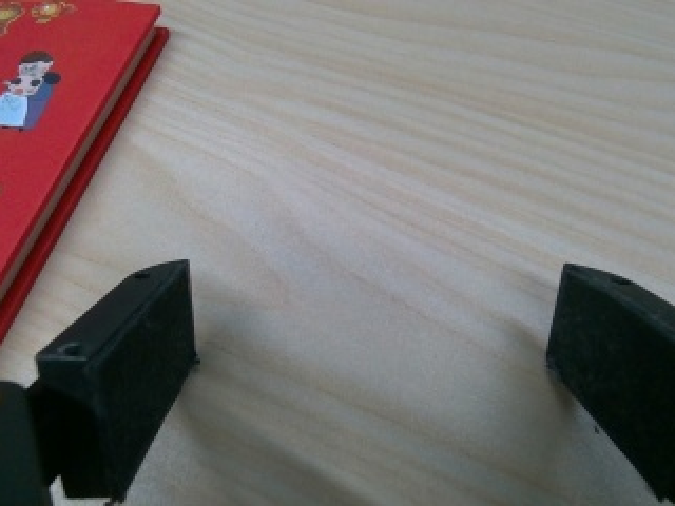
Question: Estimate the camera's range to the point at 671,395. [metres] No need to be exact.
Answer: 0.07

Question: Give the depth of the point at 174,70 relative to the camera. [metres] No need to be exact.
Answer: 0.15

Question: Quick one: depth of the point at 513,20 (metres)? No need to be exact.
Answer: 0.16

Question: Is the point at 526,140 or is the point at 661,407 the farther one from the camera?
Answer: point at 526,140

